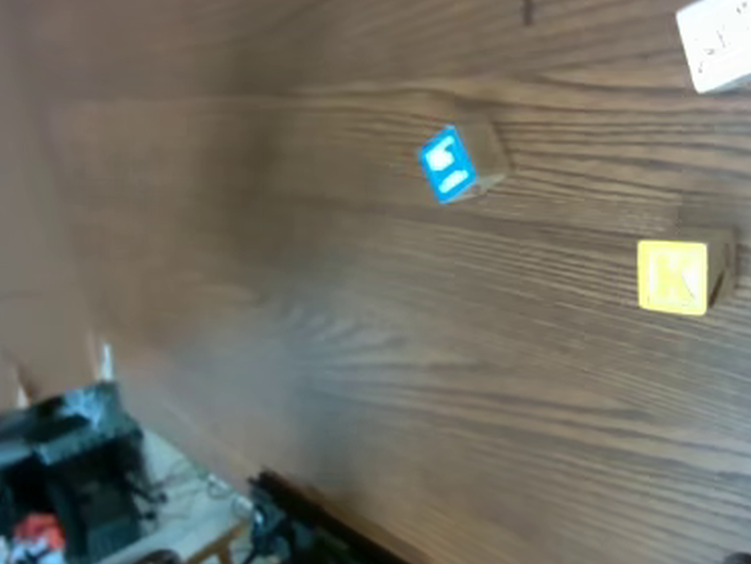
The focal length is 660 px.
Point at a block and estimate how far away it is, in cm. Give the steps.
Pixel: (461, 157)
Edge pixels: (427, 176), (500, 143)
Size in the image = sqrt((500 - 427)**2 + (176 - 143)**2) = 80 px
Real size ~ 4.0 cm
Distance from the camera = focal length * real size / size in the image = 660 * 4.0 / 80 = 33.0 cm
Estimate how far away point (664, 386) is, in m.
0.32
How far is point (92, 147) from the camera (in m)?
0.74
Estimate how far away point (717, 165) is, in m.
0.27
